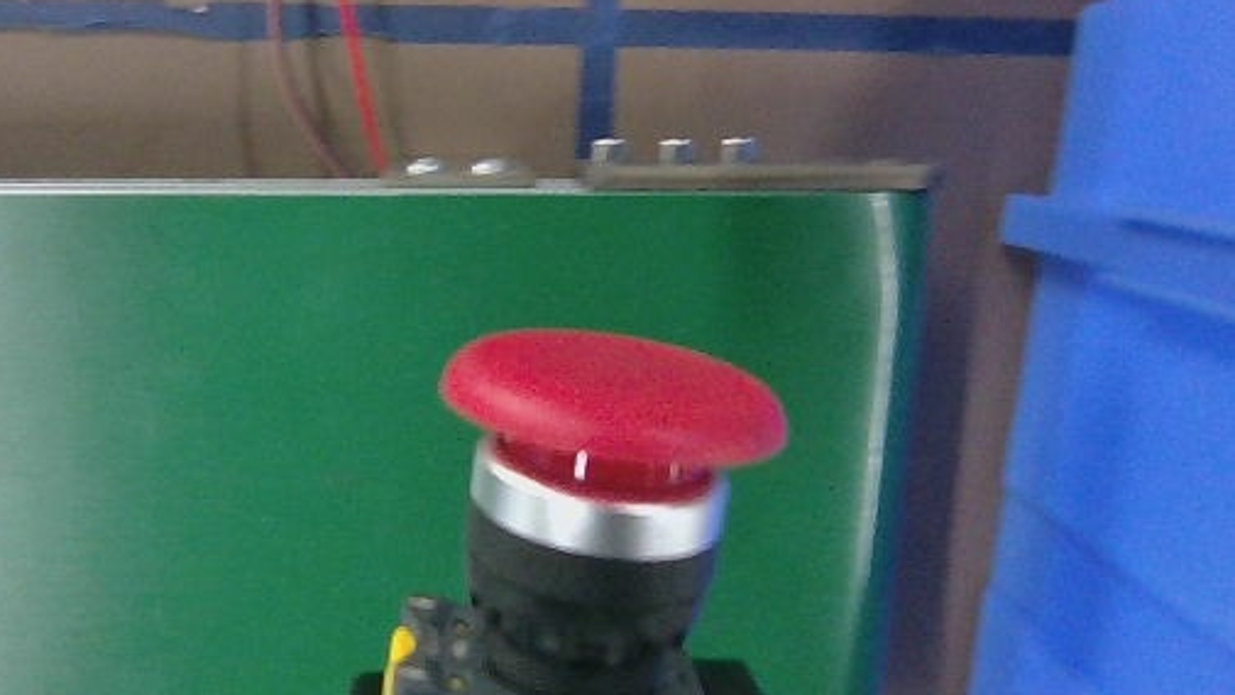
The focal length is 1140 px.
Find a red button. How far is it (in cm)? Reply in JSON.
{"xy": [590, 409], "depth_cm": 13.3}
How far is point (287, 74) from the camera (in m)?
0.305
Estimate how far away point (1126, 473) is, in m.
0.276
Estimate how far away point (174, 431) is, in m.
0.256
